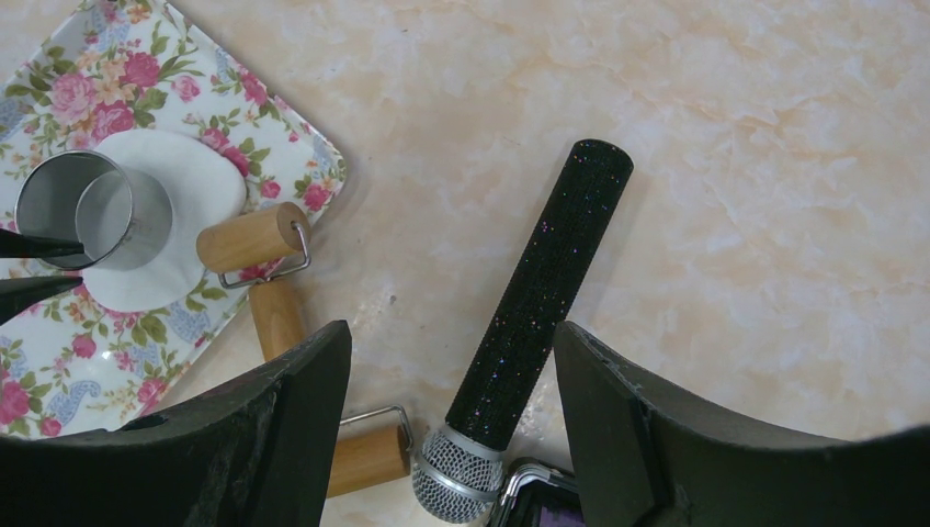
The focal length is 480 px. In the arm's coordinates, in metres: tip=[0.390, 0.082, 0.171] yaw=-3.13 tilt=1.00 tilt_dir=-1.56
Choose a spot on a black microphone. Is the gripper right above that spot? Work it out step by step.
Black microphone: pixel (460, 455)
Where the gripper would land: (456, 329)
Gap right in the image ~ 0.002 m
Gap up in the image ~ -0.066 m
Image right, in the arm's axes = (cos(yaw), sin(yaw)) = (cos(-3.13), sin(-3.13)) = (-1.000, -0.012)
Image up, in the arm's axes = (-sin(yaw), cos(yaw)) = (0.012, -1.000)
Move = gap right * image right + gap up * image up = 0.002 * (-1.000, -0.012) + (-0.066) * (0.012, -1.000) = (-0.003, 0.066) m
New position = tip + move = (0.390, 0.082) + (-0.003, 0.066) = (0.387, 0.148) m
Distance to move = sqrt((-0.003)**2 + 0.066**2) = 0.066 m
Lined up (within 0.02 m)? 0.066 >= 0.02, so no
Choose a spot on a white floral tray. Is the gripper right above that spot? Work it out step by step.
White floral tray: pixel (127, 70)
Where the gripper would land: (456, 329)
Gap right in the image ~ -0.224 m
Gap up in the image ~ 0.172 m
Image right, in the arm's axes = (cos(yaw), sin(yaw)) = (cos(-3.13), sin(-3.13)) = (-1.000, -0.012)
Image up, in the arm's axes = (-sin(yaw), cos(yaw)) = (0.012, -1.000)
Move = gap right * image right + gap up * image up = -0.224 * (-1.000, -0.012) + 0.172 * (0.012, -1.000) = (0.226, -0.169) m
New position = tip + move = (0.390, 0.082) + (0.226, -0.169) = (0.616, -0.087) m
Distance to move = sqrt(0.226**2 + (-0.169)**2) = 0.282 m
Lined up (within 0.02 m)? 0.282 >= 0.02, so no
